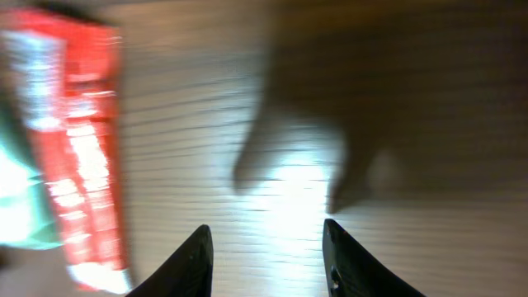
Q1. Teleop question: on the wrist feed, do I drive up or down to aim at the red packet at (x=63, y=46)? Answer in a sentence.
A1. It's up.

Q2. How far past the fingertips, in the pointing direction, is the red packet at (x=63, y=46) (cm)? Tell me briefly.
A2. About 2.4 cm, forward only.

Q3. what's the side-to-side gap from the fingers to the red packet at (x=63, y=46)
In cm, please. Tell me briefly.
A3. Just about 6.7 cm left.

